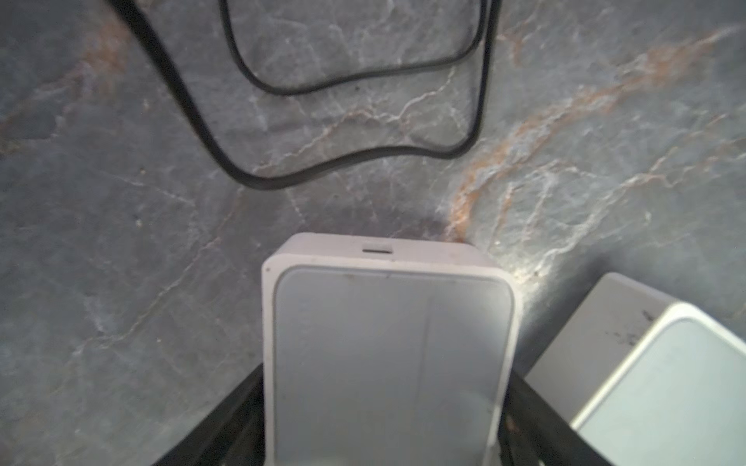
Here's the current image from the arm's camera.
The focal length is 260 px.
Looking at this frame, how far are the fingertips from the slim port at column 377, row 249 (cm)?
4.9 centimeters

